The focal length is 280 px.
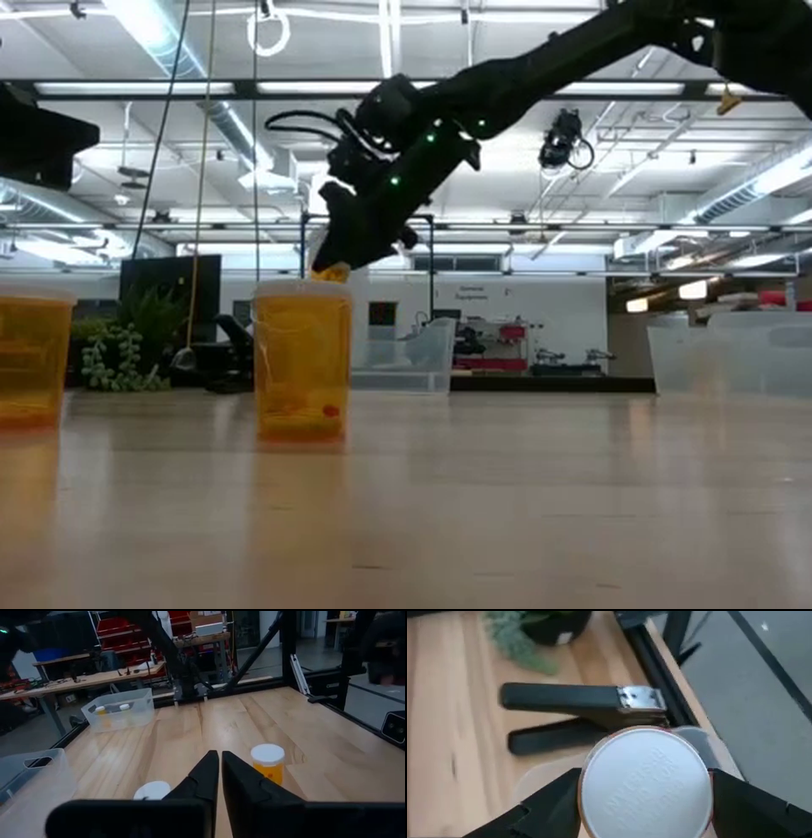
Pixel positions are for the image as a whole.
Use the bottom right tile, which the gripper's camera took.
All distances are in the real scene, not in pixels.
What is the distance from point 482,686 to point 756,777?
1037mm

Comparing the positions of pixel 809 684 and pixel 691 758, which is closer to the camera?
pixel 691 758

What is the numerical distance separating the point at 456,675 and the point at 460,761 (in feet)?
0.329

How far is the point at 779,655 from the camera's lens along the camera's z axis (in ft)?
4.394

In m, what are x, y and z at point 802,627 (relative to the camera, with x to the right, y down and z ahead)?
(1.021, -0.515, 1.446)

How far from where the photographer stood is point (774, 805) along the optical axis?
0.071 meters

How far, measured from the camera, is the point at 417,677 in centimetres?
30.4

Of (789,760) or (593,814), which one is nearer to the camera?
(593,814)

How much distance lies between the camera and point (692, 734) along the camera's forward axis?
7.29 inches

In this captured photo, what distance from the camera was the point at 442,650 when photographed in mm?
323

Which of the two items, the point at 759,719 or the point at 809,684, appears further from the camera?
the point at 809,684

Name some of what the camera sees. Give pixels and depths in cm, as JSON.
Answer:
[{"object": "white-capped medicine bottle", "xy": [644, 794], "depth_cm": 9.4}]

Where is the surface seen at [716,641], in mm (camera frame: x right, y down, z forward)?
(531, -411, 1377)

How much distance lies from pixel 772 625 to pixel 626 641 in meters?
1.450

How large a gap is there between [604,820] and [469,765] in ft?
0.676

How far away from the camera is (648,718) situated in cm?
24.1

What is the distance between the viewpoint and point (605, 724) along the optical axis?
0.238m

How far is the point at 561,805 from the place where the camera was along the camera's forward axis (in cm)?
7.6
